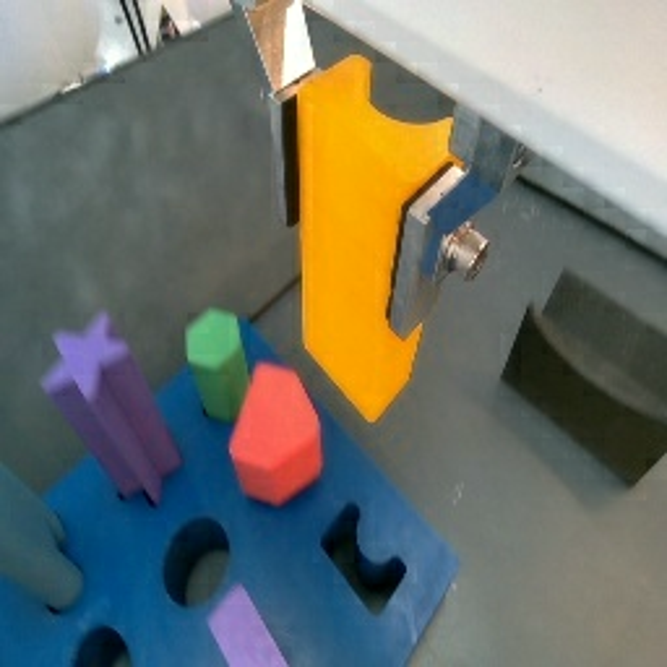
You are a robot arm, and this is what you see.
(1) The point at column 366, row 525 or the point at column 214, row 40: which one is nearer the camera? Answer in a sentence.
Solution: Out of the point at column 366, row 525 and the point at column 214, row 40, closest to the camera is the point at column 366, row 525.
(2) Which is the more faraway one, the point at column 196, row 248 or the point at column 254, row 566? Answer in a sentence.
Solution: Comparing how far the point at column 196, row 248 and the point at column 254, row 566 are from the camera, the farther is the point at column 196, row 248.
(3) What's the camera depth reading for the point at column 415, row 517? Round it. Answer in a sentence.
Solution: Measured from the camera, the point at column 415, row 517 is 27 cm away.
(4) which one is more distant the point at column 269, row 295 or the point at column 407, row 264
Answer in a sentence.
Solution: Looking at the point at column 269, row 295 and the point at column 407, row 264, the one further back is the point at column 269, row 295.
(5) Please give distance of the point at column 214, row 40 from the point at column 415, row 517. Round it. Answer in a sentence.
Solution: From the point at column 214, row 40 to the point at column 415, row 517 it is 38 cm.
